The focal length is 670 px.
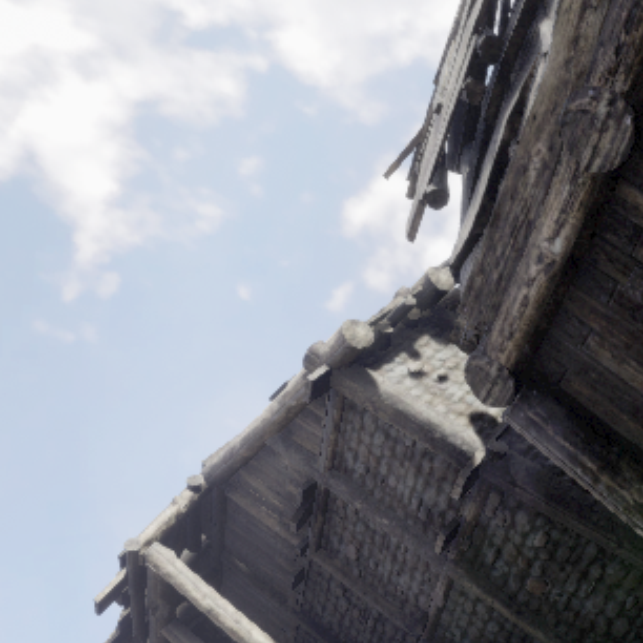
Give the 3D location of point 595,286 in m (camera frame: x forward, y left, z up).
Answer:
(5.02, -2.15, 0.27)

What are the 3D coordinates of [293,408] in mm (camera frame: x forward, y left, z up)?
(12106, 439, -1580)

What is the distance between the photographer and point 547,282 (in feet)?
17.0

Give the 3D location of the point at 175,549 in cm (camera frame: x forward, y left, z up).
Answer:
(1523, 311, -506)

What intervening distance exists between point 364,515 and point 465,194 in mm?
6765

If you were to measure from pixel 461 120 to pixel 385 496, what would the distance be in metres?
6.31

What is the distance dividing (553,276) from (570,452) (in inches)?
61.4

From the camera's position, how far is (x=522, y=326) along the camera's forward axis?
5.52 meters

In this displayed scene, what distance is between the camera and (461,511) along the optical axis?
33.4 ft

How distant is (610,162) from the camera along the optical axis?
4463 millimetres

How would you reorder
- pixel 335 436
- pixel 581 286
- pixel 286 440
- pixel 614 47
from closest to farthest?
pixel 614 47 < pixel 581 286 < pixel 335 436 < pixel 286 440

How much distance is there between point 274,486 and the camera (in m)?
13.9

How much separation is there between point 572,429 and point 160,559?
10.3 metres

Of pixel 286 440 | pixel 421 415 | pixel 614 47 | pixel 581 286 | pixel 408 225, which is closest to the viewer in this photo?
pixel 614 47

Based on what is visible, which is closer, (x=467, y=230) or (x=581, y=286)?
(x=581, y=286)

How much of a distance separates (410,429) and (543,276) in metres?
5.34

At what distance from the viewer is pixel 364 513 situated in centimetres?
1182

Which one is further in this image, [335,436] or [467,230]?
[335,436]

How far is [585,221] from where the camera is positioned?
4.80 meters

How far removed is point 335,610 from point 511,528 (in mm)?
6072

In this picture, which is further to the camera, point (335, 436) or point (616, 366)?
point (335, 436)

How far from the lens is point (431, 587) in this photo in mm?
11561

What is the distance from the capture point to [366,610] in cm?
1340
